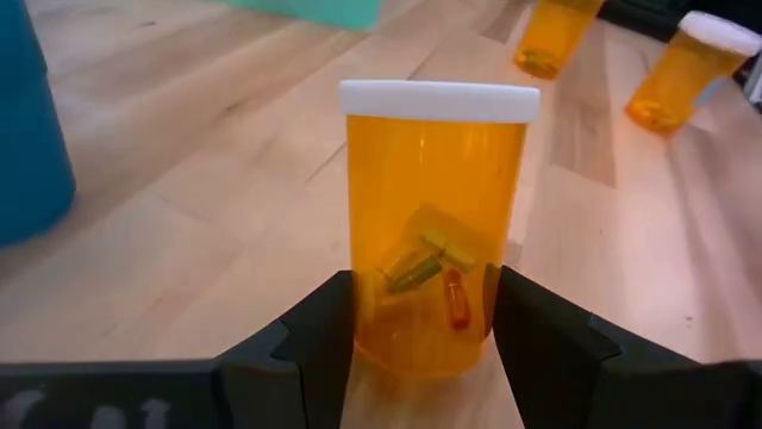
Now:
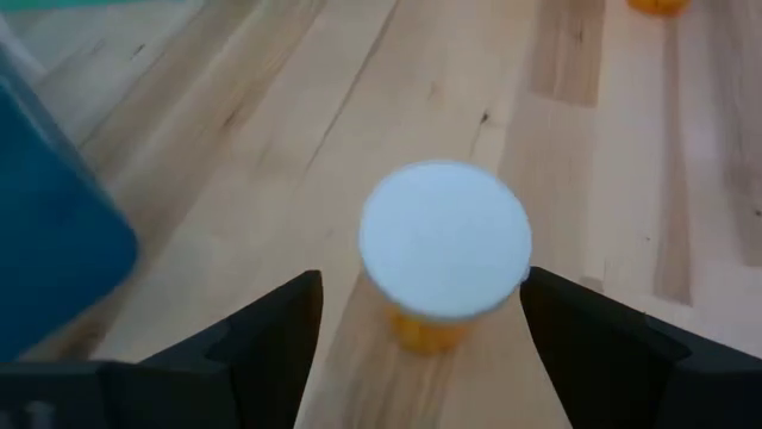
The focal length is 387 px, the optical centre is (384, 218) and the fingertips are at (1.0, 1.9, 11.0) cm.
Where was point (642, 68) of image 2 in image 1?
[651, 167]
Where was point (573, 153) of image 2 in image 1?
[600, 223]
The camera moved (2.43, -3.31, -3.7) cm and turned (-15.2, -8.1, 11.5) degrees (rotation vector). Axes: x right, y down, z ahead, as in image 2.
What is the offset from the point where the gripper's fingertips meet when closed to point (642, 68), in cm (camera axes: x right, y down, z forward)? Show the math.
Match in image 1: (651, 167)
Lens distortion: small
With the camera's turn undone = (651, 167) rotated by (15.2, 8.1, -11.5) degrees = (744, -31)
Disparity in x = 744 - 642 = 102 px
Pixels from centre = 744 - 384 = 360 px
Depth = (focal length * move right - pixels from centre * move ahead) / disparity = (387 * 2.43 - 360 * (-3.7)) / 102 = (940.41 - (-1332)) / 102 = 2272.41 / 102 = 22.3 cm
Right of the camera ~ 15.1 cm
Down from the camera ~ -8.8 cm
From the fingertips = (right, down, depth) - fingertips = (15.1, -8.8, 22.3) - (1.0, 1.9, 11.0) = (14.1, -10.7, 11.3) cm
If I closed now, would that point be between the fingertips? no
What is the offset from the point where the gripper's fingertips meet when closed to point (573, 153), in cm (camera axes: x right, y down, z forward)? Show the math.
Match in image 1: (600, 223)
Lens distortion: small
With the camera's turn undone = (600, 223) rotated by (15.2, 8.1, -11.5) degrees = (677, 57)
Disparity in x = 677 - 573 = 104 px
Pixels from centre = 677 - 384 = 293 px
Depth = (focal length * move right - pixels from centre * move ahead) / disparity = (387 * 2.43 - 293 * (-3.7)) / 104 = (940.41 - (-1084.1)) / 104 = 2024.51 / 104 = 19.5 cm
Right of the camera = (x - centre x) * depth / focal length = (573 - 384) * 19.5 / 387 = 9.5 cm
Down from the camera = (y - centre y) * depth / focal length = (153 - 218) * 19.5 / 387 = -3.3 cm
From the fingertips = (right, down, depth) - fingertips = (9.5, -3.3, 19.5) - (1.0, 1.9, 11.0) = (8.5, -5.2, 8.5) cm
If I closed now, would that point be between the fingertips? no
